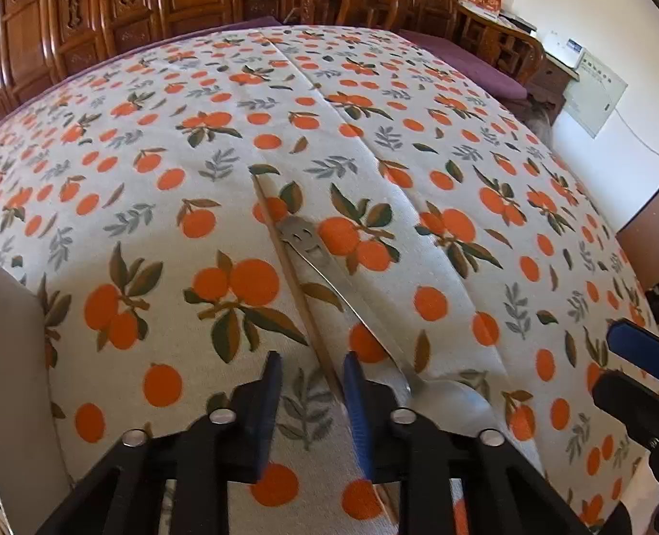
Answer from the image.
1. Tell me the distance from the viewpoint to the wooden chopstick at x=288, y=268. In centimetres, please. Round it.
Approximately 15cm.
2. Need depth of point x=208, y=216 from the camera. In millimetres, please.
Approximately 164mm.
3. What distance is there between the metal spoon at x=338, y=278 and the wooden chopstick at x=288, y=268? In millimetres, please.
Approximately 27mm.
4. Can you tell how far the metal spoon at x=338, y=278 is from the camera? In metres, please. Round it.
Approximately 0.15m.
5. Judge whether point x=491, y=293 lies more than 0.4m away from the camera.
Nope.
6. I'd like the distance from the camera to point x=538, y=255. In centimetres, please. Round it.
Approximately 19cm.
